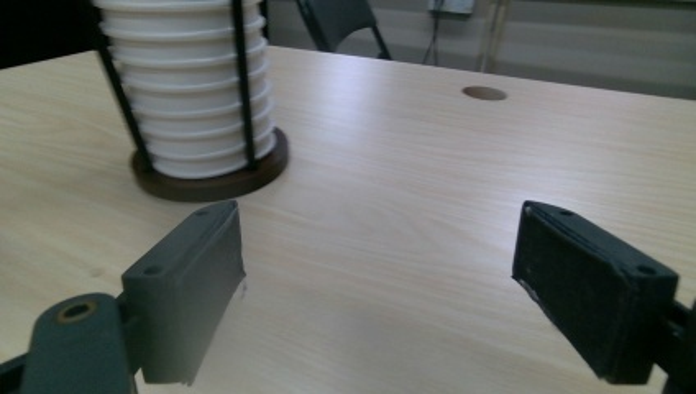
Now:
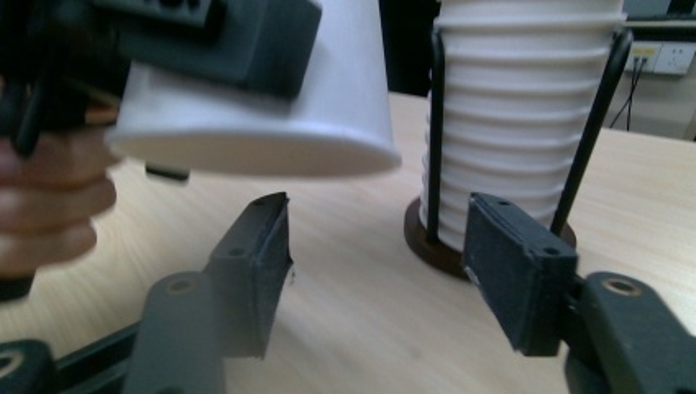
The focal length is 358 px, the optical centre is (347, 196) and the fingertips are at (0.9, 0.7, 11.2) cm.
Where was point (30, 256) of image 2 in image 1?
out of view
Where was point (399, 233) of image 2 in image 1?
[125, 172]
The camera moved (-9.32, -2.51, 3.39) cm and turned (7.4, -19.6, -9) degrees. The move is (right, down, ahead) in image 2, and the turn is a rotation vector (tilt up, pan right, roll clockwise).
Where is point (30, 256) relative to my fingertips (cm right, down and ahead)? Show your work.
In image 1: out of view, so can't triangulate
Depth by eye ≈ 12.2 cm
Right of the camera = (x − centre x) × depth / focal length = (30 − 347) × 12.2 / 358 = -10.8 cm
Down from the camera = (y − centre y) × depth / focal length = (256 − 196) × 12.2 / 358 = 2.0 cm
From the fingertips = (right, down, depth) − fingertips = (-10.8, 2.0, 12.2) − (0.9, 0.7, 11.2) = (-11.7, 1.3, 1.0) cm
Is that point where the fingertips would close? no
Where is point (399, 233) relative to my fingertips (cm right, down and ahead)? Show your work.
In image 1: (125, 172)
Lens distortion: small
Without the rotation = (125, 172) rotated by (-7.4, 19.6, 9) degrees = (272, 198)
Disparity in x = 272 − 399 = -127 px
Pixels from centre = 272 − 347 = -75 px
Depth = (focal length × move right − pixels from centre × move ahead) / disparity = (358 × (-9.32) − (-75) × 3.39) / (-127) = (-3336.56 − (-254.25)) / (-127) = -3082.31 / (-127) = 24.3 cm
Right of the camera = (x − centre x) × depth / focal length = (399 − 347) × 24.3 / 358 = 3.5 cm
Down from the camera = (y − centre y) × depth / focal length = (233 − 196) × 24.3 / 358 = 2.5 cm
From the fingertips = (right, down, depth) − fingertips = (3.5, 2.5, 24.3) − (0.9, 0.7, 11.2) = (2.6, 1.8, 13.1) cm
Is that point where the fingertips would close? no
